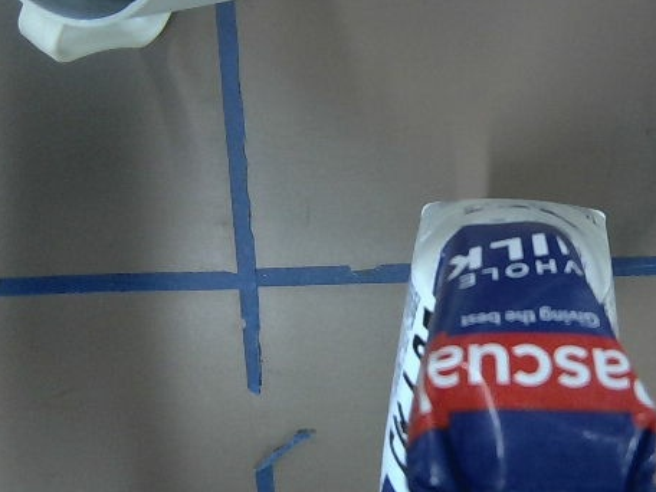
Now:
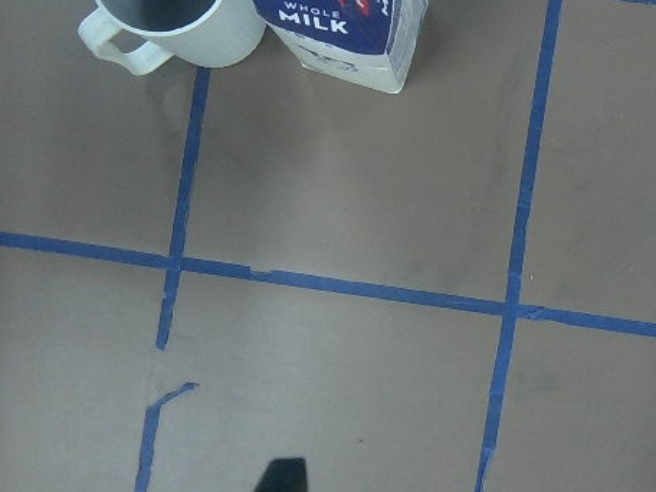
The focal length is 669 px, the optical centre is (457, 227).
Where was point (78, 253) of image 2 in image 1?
[119, 289]
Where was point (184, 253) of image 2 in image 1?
[258, 264]
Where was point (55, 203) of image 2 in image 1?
[72, 228]
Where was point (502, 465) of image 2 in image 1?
out of view
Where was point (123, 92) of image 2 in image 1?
[122, 57]
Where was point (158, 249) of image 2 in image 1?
[223, 265]
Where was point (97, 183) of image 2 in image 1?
[119, 191]
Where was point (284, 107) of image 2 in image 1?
[349, 33]
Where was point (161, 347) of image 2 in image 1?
[256, 390]
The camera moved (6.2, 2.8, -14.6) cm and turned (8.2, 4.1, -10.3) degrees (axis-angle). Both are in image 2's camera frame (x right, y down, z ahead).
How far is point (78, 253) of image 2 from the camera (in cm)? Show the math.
Match in image 1: (119, 289)
Lens distortion: small
With the camera's turn undone = (119, 289) rotated by (-8.2, -4.1, 10.3) degrees = (35, 321)
Disparity in y = 321 − 253 = 68 px
Pixels from centre = 321 − 227 = 94 px
Depth = (focal length × move down − pixels from centre × move ahead) ÷ disparity = (669 × 2.8 − 94 × (-14.6)) ÷ 68 = (1873.2 − (-1372.4)) ÷ 68 = 3245.6 ÷ 68 = 47.7 cm
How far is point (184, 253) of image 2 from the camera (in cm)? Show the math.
Match in image 1: (258, 264)
Lens distortion: small
With the camera's turn undone = (258, 264) rotated by (-8.2, -4.1, 10.3) degrees = (189, 321)
Disparity in y = 321 − 253 = 68 px
Pixels from centre = 321 − 227 = 94 px
Depth = (focal length × move down − pixels from centre × move ahead) ÷ disparity = (669 × 2.8 − 94 × (-14.6)) ÷ 68 = (1873.2 − (-1372.4)) ÷ 68 = 3245.6 ÷ 68 = 47.7 cm
